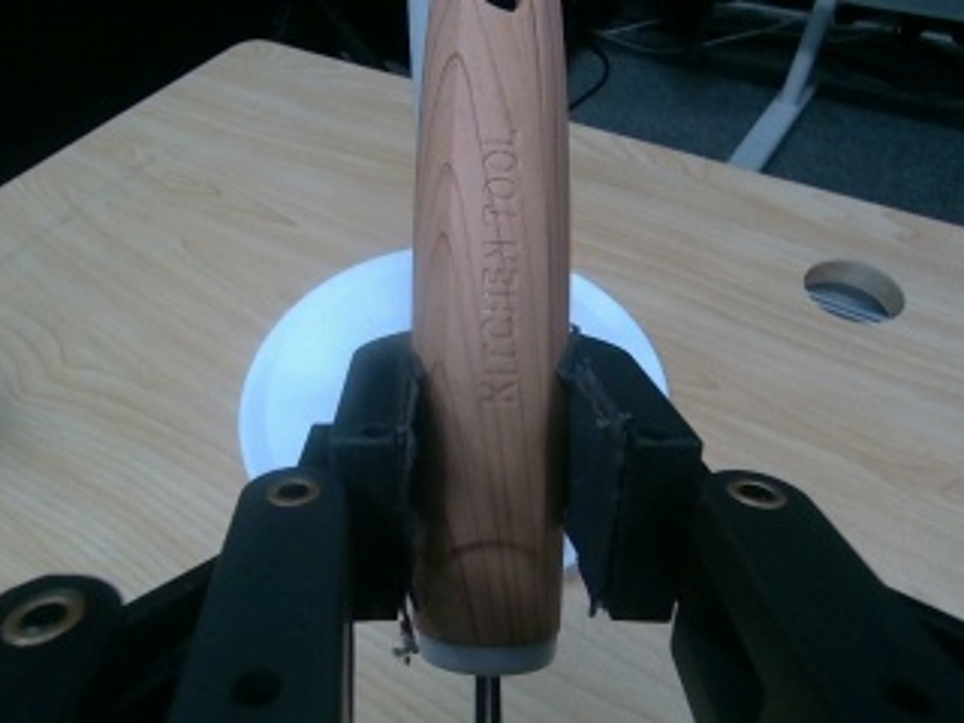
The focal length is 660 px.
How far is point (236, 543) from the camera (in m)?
0.06
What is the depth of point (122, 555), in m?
0.29
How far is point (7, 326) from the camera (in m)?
0.39
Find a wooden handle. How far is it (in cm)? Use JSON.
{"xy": [489, 221], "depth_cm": 9.4}
